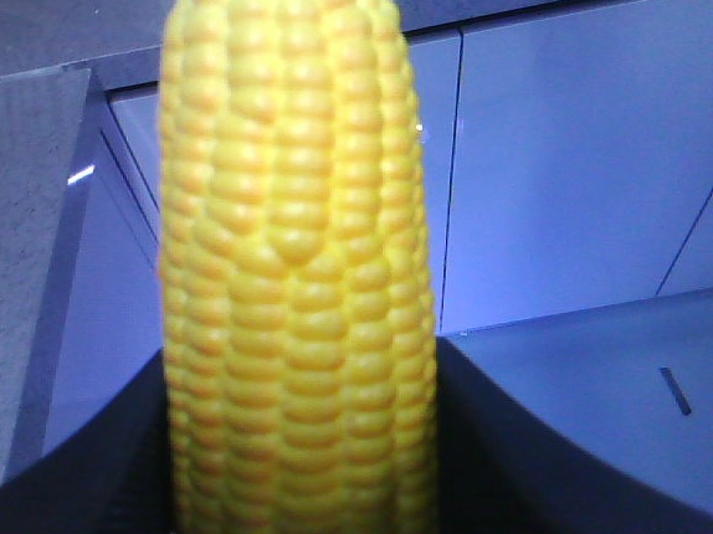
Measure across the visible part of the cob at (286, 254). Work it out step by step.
Real span: about 4.3 cm
Opposite edges: (159, 256), (426, 253)
Apparent span = sqrt((426 - 159)^2 + (256 - 253)^2) = 267 px
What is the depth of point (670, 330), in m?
1.23
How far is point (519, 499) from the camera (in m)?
0.07
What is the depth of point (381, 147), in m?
0.09
